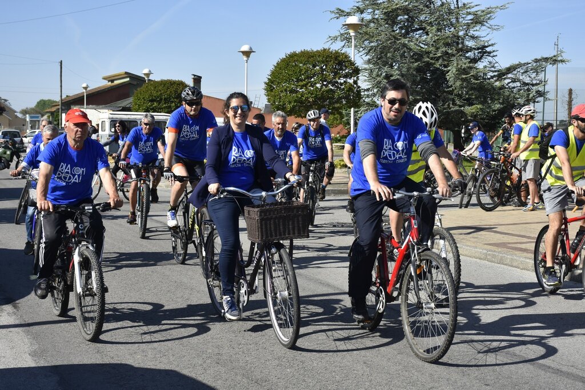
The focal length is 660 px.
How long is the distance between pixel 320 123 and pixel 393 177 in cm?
674

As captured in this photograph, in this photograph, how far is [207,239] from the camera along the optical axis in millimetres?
6004

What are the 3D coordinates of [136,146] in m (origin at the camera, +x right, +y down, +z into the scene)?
(-2.59, -0.81, 10.95)

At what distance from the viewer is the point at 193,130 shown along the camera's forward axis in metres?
8.52

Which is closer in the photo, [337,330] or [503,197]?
[337,330]

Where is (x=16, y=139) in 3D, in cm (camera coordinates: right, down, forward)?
(-1974, -395, 4734)

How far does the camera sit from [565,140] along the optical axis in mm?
6363

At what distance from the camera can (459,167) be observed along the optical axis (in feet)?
61.1

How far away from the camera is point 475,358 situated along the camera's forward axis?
4.62 metres

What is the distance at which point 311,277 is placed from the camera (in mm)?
7449

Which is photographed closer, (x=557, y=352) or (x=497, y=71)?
(x=557, y=352)

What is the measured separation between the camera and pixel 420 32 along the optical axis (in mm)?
39156

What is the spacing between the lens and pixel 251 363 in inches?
180

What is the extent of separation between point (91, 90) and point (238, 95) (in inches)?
2887

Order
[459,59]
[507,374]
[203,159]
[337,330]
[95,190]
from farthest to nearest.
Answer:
[459,59], [95,190], [203,159], [337,330], [507,374]

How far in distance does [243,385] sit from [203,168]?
16.3 feet

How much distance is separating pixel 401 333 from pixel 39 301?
3517mm

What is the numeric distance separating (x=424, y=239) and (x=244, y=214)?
142 cm

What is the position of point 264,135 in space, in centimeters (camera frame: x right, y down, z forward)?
(-25, -52, 579)

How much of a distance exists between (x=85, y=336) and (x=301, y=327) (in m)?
1.71

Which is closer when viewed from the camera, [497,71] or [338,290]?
[338,290]

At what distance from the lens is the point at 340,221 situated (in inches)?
488

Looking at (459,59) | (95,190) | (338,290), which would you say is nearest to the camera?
(338,290)
